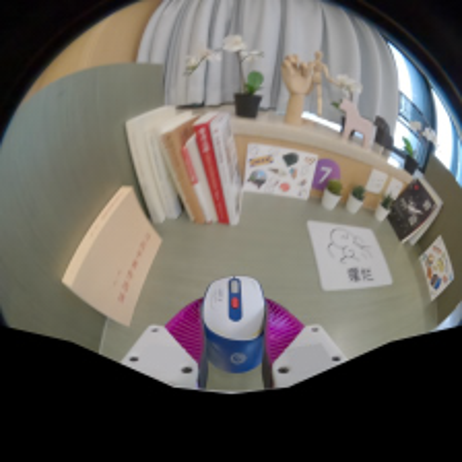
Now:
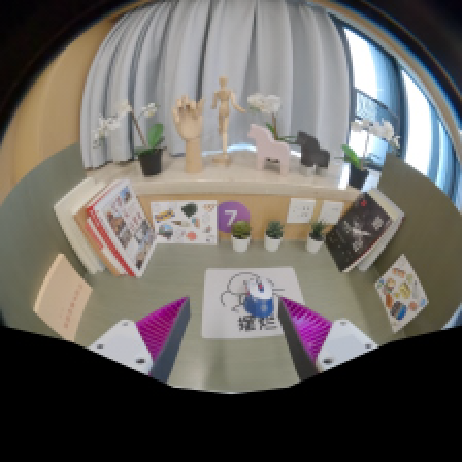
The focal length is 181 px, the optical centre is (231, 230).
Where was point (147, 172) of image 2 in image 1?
[242, 113]
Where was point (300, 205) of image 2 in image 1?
[377, 176]
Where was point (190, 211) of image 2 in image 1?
[291, 160]
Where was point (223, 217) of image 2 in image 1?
[319, 173]
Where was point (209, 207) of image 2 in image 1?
[310, 160]
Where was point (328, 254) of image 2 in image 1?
[389, 225]
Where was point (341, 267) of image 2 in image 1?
[400, 236]
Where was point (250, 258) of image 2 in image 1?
[338, 217]
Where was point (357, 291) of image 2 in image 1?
[411, 260]
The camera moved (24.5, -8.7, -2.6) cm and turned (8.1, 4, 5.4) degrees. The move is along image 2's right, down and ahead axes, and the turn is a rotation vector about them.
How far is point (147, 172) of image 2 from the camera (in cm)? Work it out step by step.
Match in image 1: (242, 113)
Lens distortion: too large to triangulate
Depth ≈ 51.2 cm
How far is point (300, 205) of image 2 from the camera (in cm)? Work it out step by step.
Match in image 1: (377, 176)
Lens distortion: too large to triangulate
Depth ≈ 53.3 cm
